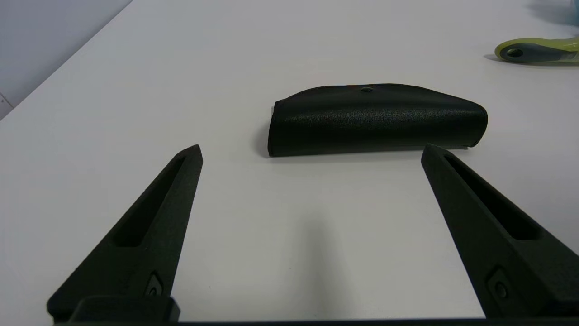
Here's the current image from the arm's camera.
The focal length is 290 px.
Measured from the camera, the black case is 0.225 meters away.
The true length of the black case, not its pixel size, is 0.168 meters.
